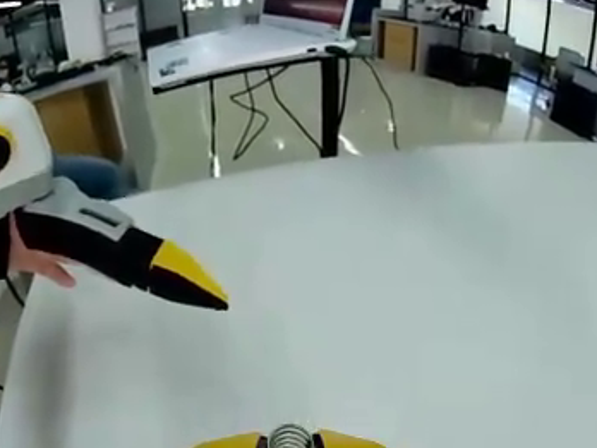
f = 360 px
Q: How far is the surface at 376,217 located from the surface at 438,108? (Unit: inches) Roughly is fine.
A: It comes to 133in.
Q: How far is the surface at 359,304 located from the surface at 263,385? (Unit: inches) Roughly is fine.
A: It comes to 4in.
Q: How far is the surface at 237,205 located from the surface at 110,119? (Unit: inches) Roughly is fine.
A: It comes to 64in.
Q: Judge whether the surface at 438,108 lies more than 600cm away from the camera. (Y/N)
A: N
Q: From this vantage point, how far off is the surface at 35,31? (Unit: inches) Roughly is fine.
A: Somewhere near 137in.
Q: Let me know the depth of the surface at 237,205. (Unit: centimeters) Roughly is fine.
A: I'd estimate 39cm.
